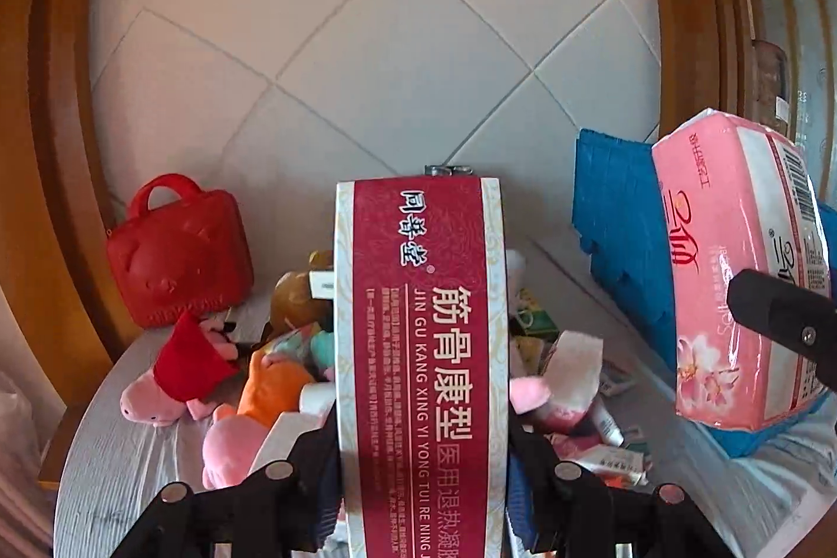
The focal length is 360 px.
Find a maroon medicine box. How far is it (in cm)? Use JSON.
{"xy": [421, 383], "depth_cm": 9.2}
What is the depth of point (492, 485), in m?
0.090
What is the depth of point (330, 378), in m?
0.380
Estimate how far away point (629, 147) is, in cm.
41.9
